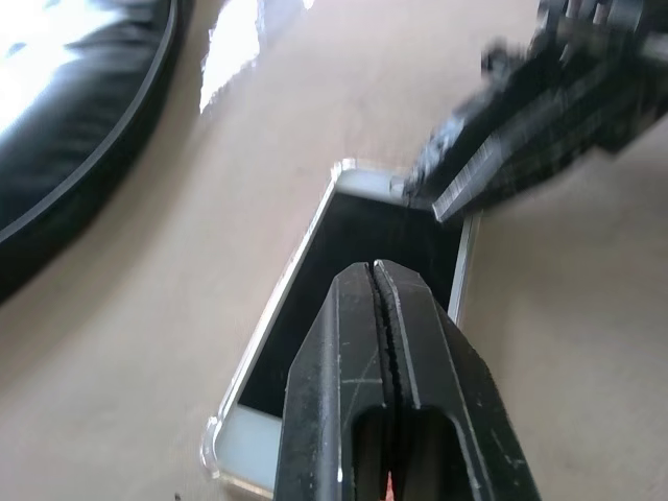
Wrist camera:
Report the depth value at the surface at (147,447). I'd say 11.5 cm.
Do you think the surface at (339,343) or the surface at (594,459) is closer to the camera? The closer one is the surface at (339,343).
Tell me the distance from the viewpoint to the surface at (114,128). It's about 17.5 cm away.
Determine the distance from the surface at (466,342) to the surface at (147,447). Looks like 9.8 cm.
